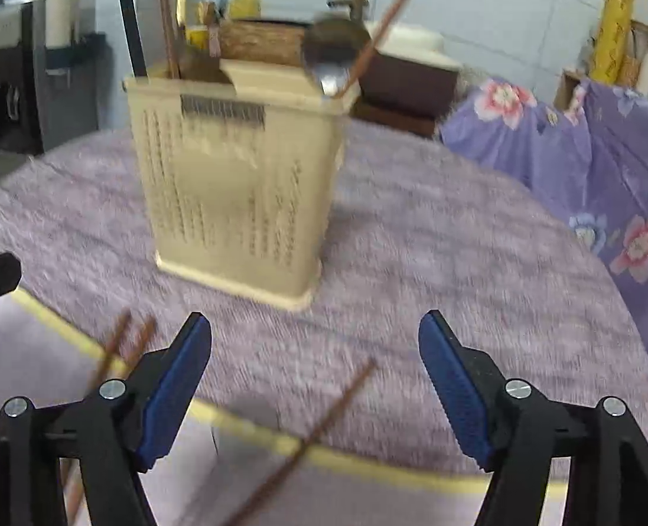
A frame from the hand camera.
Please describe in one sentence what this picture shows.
A pair of black gripper fingers with blue pads is positioned over a surface with a yellow stripe, where thin brown sticks lie near a beige container holding utensils.
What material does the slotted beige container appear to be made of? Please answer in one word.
Plastic
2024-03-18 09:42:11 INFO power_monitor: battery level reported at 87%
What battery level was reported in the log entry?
The reported battery level was 87%.
Is it the spot at (122, 29) or the spot at (96, 324) that's closer to the camera?
The spot at (96, 324) sits closer.
which is nearer, the yellow strip at (373, 467) or the spot at (117, 269)
I'd say the yellow strip at (373, 467).
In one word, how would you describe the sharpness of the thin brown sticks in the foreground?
Blurry
Estimate how far from the lens the metal ladle at (335, 48) is. In cm, please.
I'd say 19.6 centimetres.
